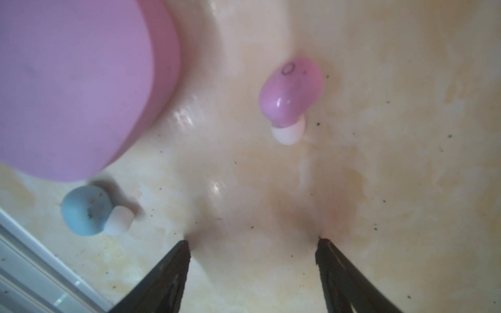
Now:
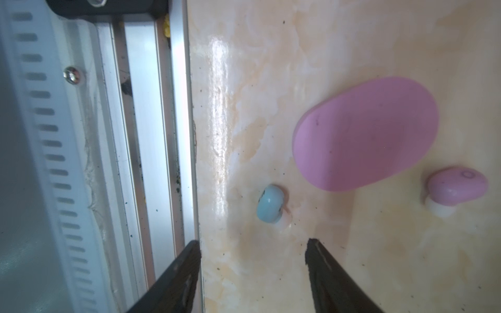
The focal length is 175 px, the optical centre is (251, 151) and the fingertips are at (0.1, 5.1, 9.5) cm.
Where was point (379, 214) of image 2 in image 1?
[235, 166]
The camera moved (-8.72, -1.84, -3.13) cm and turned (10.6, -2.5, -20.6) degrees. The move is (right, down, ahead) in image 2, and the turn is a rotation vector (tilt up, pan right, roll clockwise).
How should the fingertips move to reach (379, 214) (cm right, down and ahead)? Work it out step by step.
In image 1: (235, 166)
Lens distortion: small
With the camera's turn undone = (235, 166) rotated by (-10.6, 2.5, 20.6) degrees = (232, 193)
Parallax in x = 232 - 379 = -147 px
Pixels from centre = 232 - 251 = -19 px
Depth = (focal length * move right - pixels from centre * move ahead) / parallax = (175 * (-8.72) - (-19) * (-3.13)) / (-147) = (-1526 - 59.47) / (-147) = -1585.47 / (-147) = 10.8 cm
Right of the camera ≈ 7.8 cm
Down from the camera ≈ 3.7 cm
From the fingertips = (right, down, depth) - fingertips = (7.8, 3.7, 10.8) - (0.1, 5.1, 9.5) = (7.7, -1.4, 1.3) cm
Between the fingers? no
